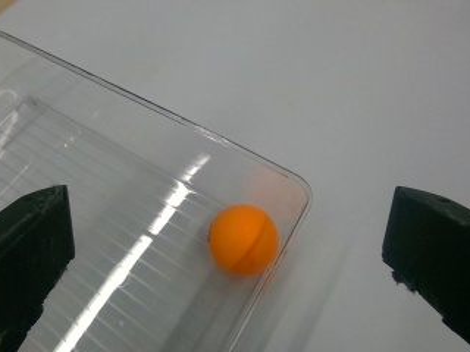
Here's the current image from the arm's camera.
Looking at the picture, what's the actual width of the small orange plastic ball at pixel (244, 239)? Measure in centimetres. 3.8cm.
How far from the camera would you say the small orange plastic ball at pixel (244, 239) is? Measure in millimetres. 172mm.
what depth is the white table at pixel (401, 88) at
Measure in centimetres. 26.3cm.
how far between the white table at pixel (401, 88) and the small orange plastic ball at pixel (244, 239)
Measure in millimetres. 201mm.
